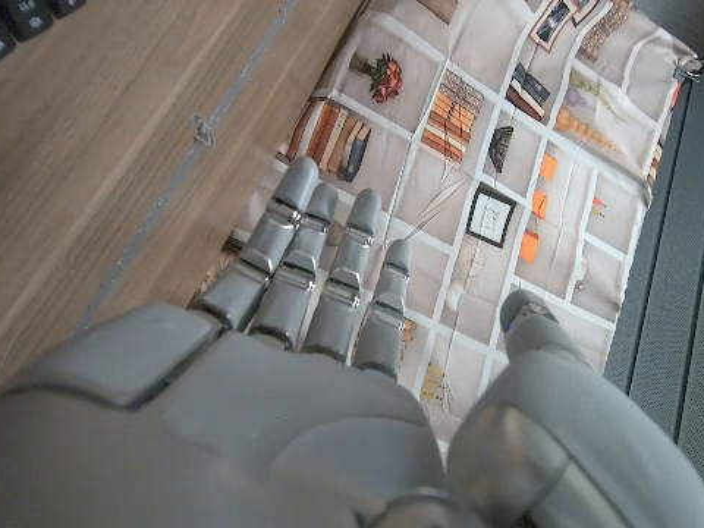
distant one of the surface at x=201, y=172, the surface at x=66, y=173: The surface at x=201, y=172.
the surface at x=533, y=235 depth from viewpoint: 28.7 inches.
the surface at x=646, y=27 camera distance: 34.5 inches.
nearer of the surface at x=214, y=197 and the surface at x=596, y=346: The surface at x=214, y=197.
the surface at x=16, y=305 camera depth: 9.1 inches.
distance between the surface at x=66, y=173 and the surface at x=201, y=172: 7.1 inches.
